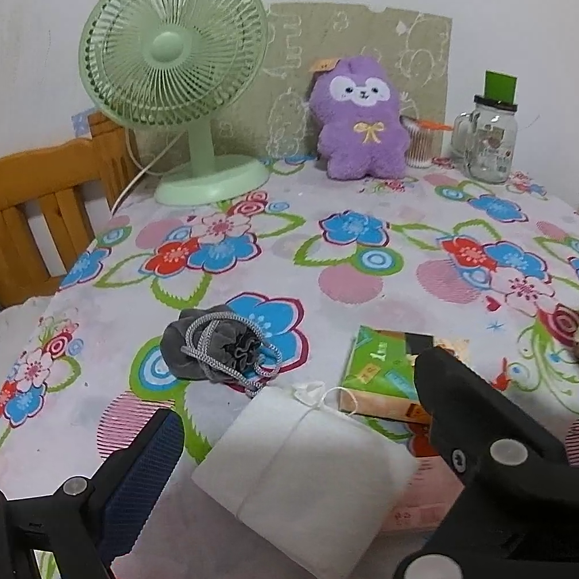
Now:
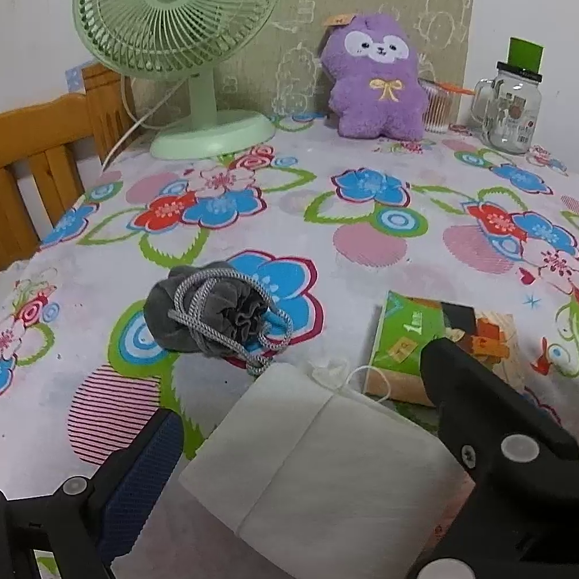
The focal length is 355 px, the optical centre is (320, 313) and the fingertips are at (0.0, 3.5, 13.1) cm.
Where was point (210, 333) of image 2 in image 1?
[215, 364]
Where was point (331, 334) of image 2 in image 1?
[315, 362]
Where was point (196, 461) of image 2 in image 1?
[204, 463]
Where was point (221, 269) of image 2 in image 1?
[222, 312]
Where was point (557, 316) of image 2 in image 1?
[519, 338]
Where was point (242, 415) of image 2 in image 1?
[239, 426]
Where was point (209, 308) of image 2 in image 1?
[214, 344]
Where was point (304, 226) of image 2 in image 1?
[294, 269]
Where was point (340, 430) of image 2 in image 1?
[315, 435]
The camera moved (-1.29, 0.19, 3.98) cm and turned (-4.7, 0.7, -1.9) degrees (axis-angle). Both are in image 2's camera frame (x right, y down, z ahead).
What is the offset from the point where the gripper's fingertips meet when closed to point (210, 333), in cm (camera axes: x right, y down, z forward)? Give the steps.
Match in image 1: (215, 364)
Lens distortion: small
With the camera's turn undone = (215, 364) rotated by (4.7, -0.7, 1.9) degrees = (210, 331)
Disparity in y = 331 − 333 = -2 px, too small to triangulate
Depth ≈ 14.9 cm
Right of the camera ≈ -4.8 cm
Down from the camera ≈ 0.9 cm
Offset = (right, down, depth) − fingertips = (-4.8, 0.9, 14.9) − (0.0, 3.5, 13.1) = (-4.8, -2.6, 1.8) cm
Between the fingers? no
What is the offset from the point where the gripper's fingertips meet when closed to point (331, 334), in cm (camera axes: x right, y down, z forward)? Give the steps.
Match in image 1: (315, 362)
Lens distortion: small
With the camera's turn undone = (315, 362) rotated by (4.7, -0.7, 1.9) degrees = (310, 332)
Disparity in x = 310 − 331 = -21 px
Pixels from centre = 310 − 320 = -10 px
Depth = (focal length × move right − pixels from centre × move ahead) / disparity = (355 × (-1.29) − (-10) × 3.98) / (-21) = (-457.95 − (-39.8)) / (-21) = -418.15 / (-21) = 19.9 cm
Right of the camera = (x − centre x) × depth / focal length = (331 − 320) × 19.9 / 355 = 0.6 cm
Down from the camera = (y − centre y) × depth / focal length = (334 − 313) × 19.9 / 355 = 1.2 cm
Offset = (right, down, depth) − fingertips = (0.6, 1.2, 19.9) − (0.0, 3.5, 13.1) = (0.6, -2.3, 6.8) cm
Between the fingers? no
